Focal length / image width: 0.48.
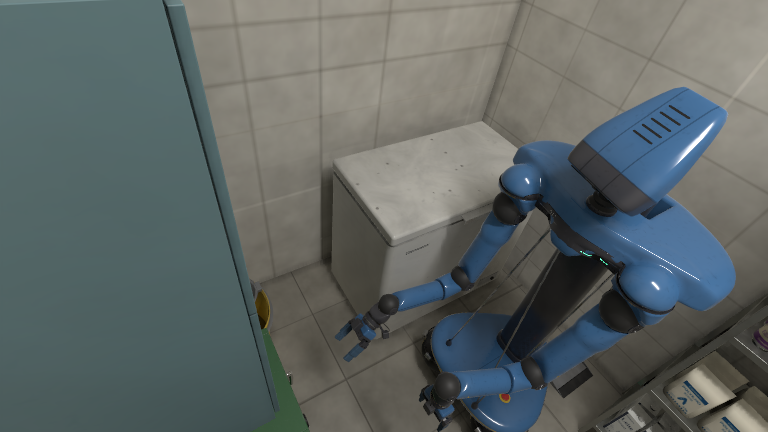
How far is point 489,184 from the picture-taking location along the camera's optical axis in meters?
1.693

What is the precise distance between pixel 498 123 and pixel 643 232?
1.309 metres

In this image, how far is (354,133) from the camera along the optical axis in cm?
182.2

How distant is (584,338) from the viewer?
3.498ft

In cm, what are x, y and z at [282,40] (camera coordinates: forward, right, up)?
(135.9, -36.0, 62.2)

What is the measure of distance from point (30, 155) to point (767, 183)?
179.7 centimetres

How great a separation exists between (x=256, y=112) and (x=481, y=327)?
139.1cm

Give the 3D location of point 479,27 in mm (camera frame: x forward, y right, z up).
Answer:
(1792, 446, 880)

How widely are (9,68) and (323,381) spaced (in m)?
1.841

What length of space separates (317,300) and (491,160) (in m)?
1.200

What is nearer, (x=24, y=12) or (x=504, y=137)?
(x=24, y=12)

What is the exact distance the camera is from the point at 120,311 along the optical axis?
416 millimetres

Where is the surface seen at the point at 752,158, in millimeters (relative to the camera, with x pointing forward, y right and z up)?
(1266, 1216, 190)

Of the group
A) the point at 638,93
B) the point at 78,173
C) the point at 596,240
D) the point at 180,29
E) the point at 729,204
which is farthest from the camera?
the point at 638,93

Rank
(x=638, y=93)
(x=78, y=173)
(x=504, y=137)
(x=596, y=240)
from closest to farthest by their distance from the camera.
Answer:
1. (x=78, y=173)
2. (x=596, y=240)
3. (x=638, y=93)
4. (x=504, y=137)

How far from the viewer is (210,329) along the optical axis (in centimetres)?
52.0

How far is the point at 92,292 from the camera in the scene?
38.1 centimetres

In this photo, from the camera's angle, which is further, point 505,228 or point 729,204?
point 729,204

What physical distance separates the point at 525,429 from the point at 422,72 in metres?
1.603

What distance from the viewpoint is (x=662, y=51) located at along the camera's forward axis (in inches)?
54.80

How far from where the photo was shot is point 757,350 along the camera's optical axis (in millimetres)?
1108

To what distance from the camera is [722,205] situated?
1.376 metres

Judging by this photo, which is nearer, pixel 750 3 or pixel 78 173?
pixel 78 173
